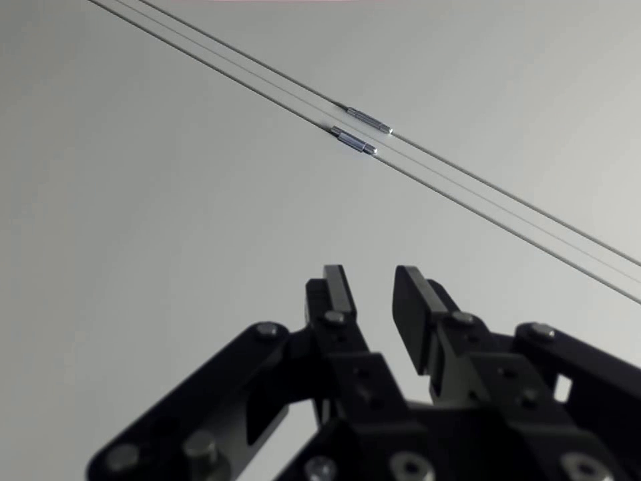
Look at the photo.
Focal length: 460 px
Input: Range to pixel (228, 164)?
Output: ~57.1cm.
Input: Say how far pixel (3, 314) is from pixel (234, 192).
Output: ~27.8cm.
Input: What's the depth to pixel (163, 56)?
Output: ~64.4cm.
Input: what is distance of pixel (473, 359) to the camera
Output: ~10.4cm.
